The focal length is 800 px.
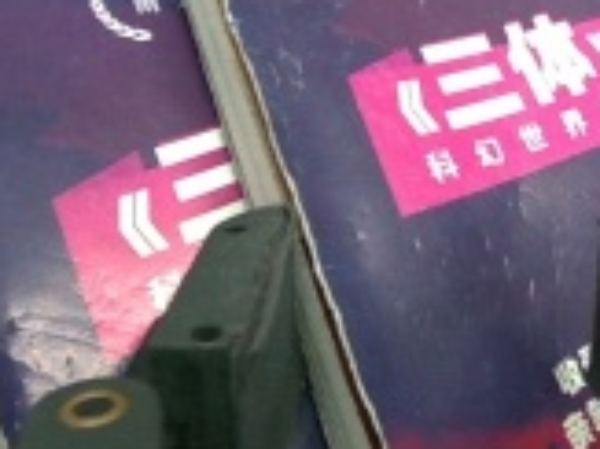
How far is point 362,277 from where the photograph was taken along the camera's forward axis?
0.11 meters

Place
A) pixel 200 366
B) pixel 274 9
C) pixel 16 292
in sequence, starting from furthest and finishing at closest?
pixel 274 9, pixel 16 292, pixel 200 366

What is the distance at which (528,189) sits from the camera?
4.84 inches

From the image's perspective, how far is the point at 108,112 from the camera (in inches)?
4.68

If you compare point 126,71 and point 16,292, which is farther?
point 126,71

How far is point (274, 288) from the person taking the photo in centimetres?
8.1

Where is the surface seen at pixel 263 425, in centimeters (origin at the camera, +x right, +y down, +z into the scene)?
(-0.3, 1.9, 7.6)

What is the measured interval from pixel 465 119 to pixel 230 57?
38mm

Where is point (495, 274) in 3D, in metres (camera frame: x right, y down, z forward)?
(0.029, 0.007, 0.114)

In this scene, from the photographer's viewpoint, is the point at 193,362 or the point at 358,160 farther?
the point at 358,160

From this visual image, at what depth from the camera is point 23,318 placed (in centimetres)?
10.1

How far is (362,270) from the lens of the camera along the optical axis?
10.8 centimetres

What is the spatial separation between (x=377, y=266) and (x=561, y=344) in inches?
1.17

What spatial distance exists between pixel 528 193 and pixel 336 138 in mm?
32

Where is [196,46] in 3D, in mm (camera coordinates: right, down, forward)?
(-16, -29, 130)

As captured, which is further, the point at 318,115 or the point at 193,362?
the point at 318,115

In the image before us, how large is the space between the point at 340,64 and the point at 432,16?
22 millimetres

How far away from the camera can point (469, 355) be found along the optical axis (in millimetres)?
107

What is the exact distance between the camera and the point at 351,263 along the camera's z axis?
0.354 feet

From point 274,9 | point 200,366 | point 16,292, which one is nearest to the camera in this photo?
point 200,366

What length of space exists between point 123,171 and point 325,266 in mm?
32

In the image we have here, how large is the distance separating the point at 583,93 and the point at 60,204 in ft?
0.29

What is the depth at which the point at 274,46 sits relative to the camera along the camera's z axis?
0.392 feet
